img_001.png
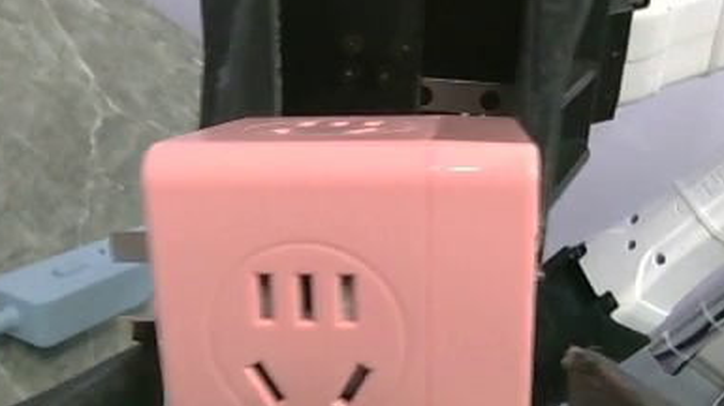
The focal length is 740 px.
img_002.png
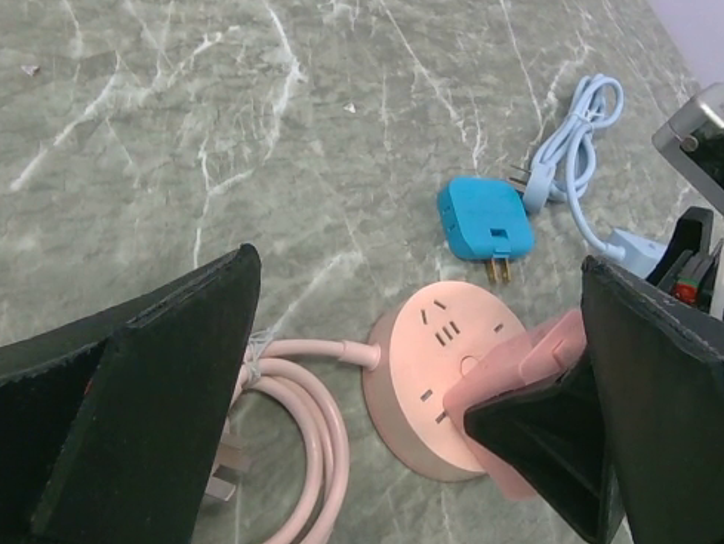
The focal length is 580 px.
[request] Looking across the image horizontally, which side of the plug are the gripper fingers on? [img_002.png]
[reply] Left.
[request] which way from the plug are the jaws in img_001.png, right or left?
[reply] Right.
